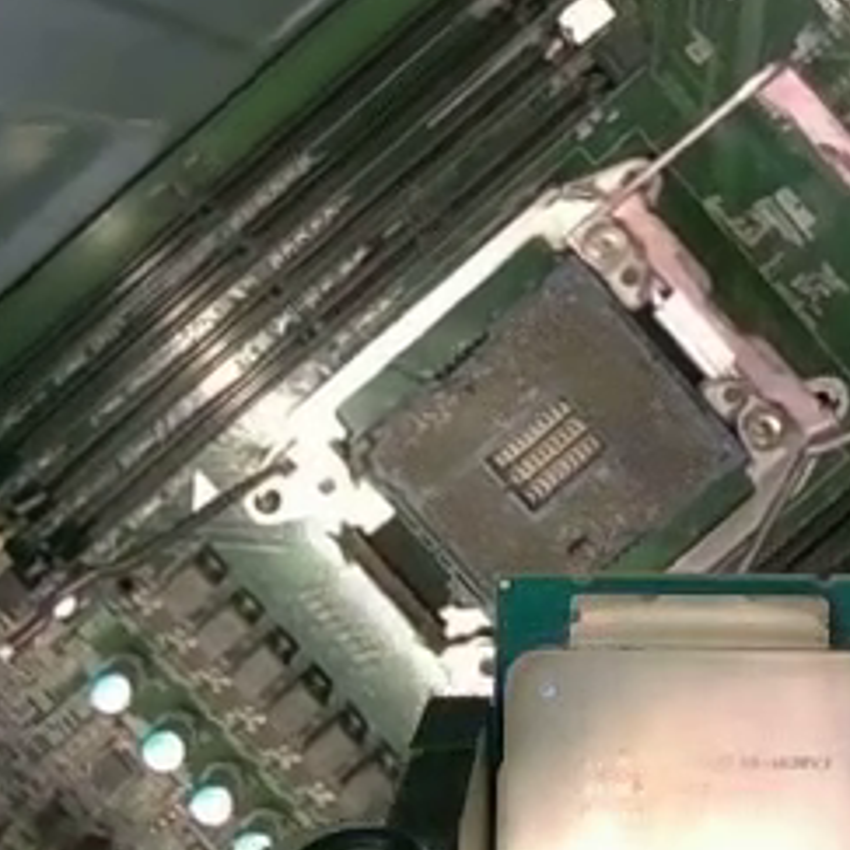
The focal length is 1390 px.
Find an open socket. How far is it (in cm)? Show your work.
Pixel: (540, 445)
Opposite edges: (507, 225), (731, 555)
Span in the image = √((731 − 507)² + (555 − 225)²) = 399 px
Actual span ≈ 7.7 cm
Depth = focal length × actual span ÷ span in the image = 1390 × 7.7 ÷ 399 = 26.8 cm
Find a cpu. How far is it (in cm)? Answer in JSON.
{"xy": [697, 806], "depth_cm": 15.0}
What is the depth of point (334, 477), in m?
0.27
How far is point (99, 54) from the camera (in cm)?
19.7
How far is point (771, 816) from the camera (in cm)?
15.1
